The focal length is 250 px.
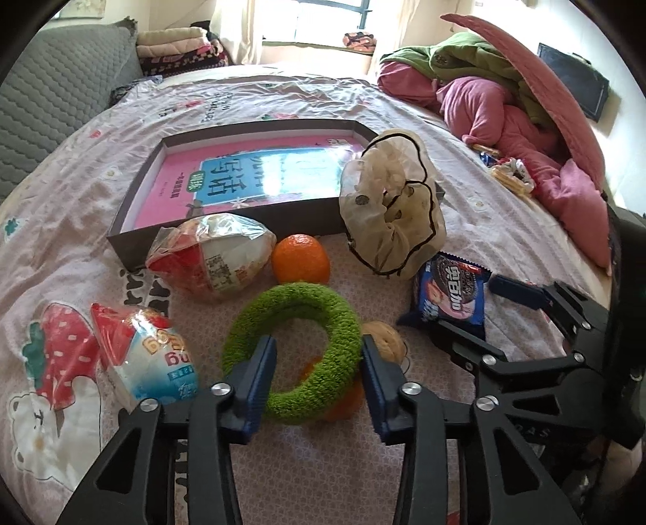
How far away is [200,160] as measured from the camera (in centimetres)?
27.5

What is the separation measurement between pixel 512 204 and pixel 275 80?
2.556 ft

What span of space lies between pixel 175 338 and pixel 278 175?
20.9cm

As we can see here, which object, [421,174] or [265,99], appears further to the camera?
[265,99]

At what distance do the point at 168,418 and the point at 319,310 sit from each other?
0.283ft

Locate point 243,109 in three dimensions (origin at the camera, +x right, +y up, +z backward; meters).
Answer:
(-0.158, 0.352, -0.418)

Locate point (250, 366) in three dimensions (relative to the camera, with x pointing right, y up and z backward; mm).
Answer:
(-27, -35, -91)

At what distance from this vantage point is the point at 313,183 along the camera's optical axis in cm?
25.1

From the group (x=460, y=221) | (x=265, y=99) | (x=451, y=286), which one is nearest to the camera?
(x=451, y=286)

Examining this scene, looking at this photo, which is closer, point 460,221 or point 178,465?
point 178,465

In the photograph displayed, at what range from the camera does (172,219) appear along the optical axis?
0.645ft

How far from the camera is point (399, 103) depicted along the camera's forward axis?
68.0 cm

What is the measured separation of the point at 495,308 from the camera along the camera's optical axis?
175 mm

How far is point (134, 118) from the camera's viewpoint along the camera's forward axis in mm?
378

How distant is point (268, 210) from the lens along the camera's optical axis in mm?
170

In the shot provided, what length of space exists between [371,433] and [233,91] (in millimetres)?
757

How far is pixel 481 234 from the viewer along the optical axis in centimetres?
23.7

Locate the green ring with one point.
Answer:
(294, 347)

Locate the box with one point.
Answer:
(133,225)
